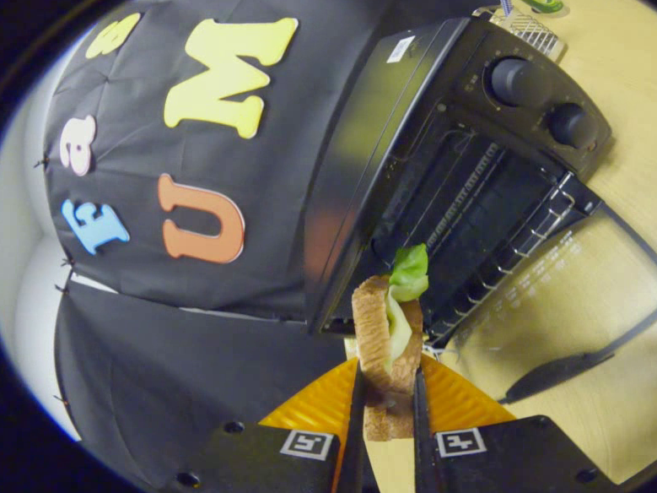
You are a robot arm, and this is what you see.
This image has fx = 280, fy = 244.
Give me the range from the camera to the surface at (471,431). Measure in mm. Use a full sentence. In camera coordinates, the surface at (471,431) has a depth of 52 millimeters.
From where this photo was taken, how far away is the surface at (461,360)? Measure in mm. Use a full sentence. From where the picture was taken, the surface at (461,360) is about 285 millimeters away.
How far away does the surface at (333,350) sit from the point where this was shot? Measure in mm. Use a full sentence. By my estimate, the surface at (333,350) is 951 millimeters from the camera.
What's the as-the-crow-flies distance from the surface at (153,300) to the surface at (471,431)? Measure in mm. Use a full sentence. The estimated distance from the surface at (471,431) to the surface at (153,300) is 1228 millimeters.
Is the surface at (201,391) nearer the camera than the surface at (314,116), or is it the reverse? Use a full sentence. Of the surface at (201,391) and the surface at (314,116), the lower depth value goes to the surface at (314,116).
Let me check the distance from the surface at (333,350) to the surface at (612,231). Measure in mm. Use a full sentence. The distance separating the surface at (333,350) and the surface at (612,231) is roughly 960 millimeters.
